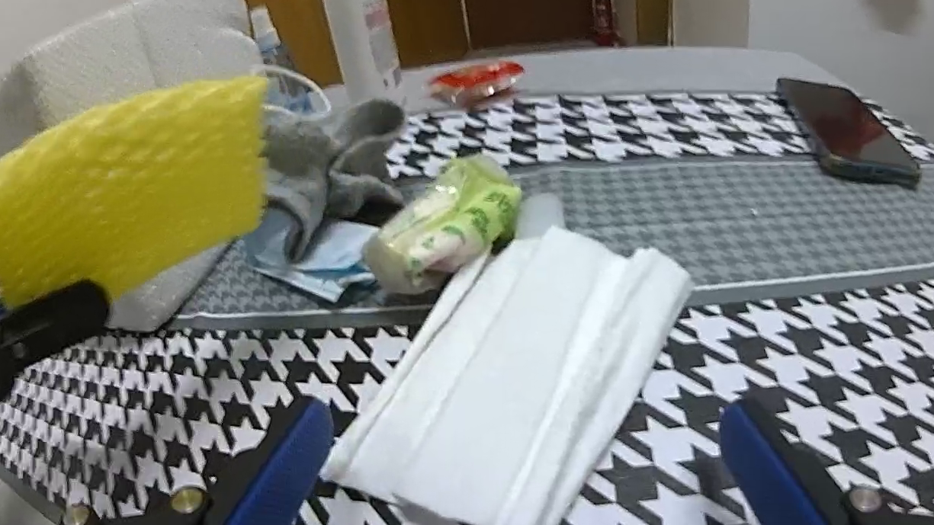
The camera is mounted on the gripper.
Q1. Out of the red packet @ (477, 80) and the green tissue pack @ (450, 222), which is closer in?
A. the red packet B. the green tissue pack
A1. B

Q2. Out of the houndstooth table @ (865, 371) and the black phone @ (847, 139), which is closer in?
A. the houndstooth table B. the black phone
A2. A

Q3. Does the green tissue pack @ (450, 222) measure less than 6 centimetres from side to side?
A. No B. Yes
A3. B

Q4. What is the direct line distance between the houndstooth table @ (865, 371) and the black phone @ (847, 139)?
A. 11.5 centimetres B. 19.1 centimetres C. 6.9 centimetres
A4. B

